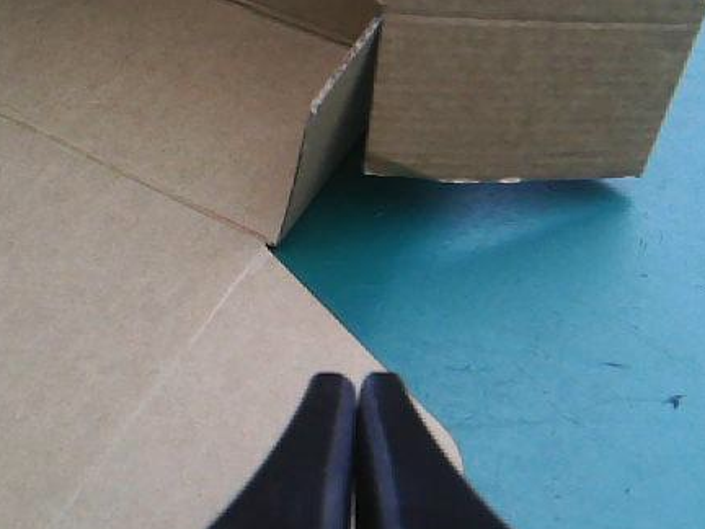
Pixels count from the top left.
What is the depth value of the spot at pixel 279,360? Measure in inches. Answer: 10.2 in.
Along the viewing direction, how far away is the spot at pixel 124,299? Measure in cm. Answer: 27.5 cm.
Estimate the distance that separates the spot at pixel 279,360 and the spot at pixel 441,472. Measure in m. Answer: 0.172 m.
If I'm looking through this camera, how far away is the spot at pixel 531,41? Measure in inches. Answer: 9.2 in.
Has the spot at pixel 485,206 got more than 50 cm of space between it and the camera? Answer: No.
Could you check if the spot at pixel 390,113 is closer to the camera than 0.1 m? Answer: No.
